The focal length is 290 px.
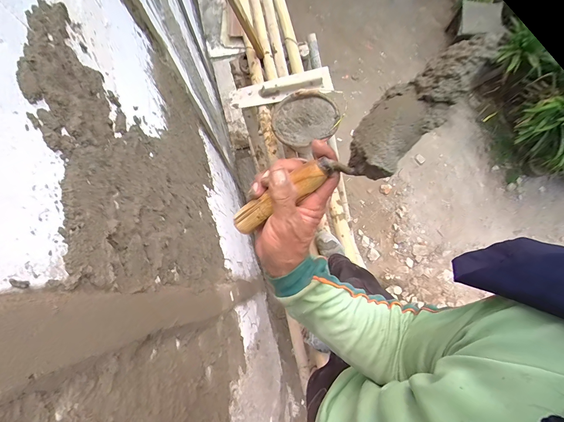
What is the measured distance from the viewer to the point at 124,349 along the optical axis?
17.87 inches

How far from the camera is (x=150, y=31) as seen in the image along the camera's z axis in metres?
1.10

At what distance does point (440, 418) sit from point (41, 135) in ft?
1.82

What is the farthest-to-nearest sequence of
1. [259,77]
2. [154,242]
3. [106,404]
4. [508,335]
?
[259,77], [154,242], [106,404], [508,335]

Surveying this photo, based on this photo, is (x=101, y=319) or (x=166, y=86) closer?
(x=101, y=319)

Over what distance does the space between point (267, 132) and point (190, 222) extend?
743 mm

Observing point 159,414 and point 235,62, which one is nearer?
point 159,414

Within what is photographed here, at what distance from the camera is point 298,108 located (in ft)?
4.46

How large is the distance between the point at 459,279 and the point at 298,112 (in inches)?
47.22

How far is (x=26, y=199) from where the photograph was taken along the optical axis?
359mm

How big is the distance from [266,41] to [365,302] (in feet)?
5.74

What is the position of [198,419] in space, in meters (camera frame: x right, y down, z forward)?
(-0.188, 0.471, 0.663)

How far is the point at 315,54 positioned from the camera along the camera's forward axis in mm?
1750

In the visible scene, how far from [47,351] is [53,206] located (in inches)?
7.58

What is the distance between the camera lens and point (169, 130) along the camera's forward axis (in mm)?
1083

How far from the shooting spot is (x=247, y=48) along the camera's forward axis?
1618 millimetres

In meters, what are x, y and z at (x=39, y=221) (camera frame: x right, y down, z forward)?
(-0.306, 0.013, 0.370)

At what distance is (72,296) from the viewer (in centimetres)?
37.6

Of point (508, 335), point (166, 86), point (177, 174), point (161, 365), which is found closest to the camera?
point (508, 335)

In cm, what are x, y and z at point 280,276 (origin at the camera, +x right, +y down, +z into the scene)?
(-0.2, 7.5, 33.7)

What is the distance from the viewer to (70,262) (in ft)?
1.32

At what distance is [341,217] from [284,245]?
1156 mm

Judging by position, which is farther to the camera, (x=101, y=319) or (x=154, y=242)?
(x=154, y=242)
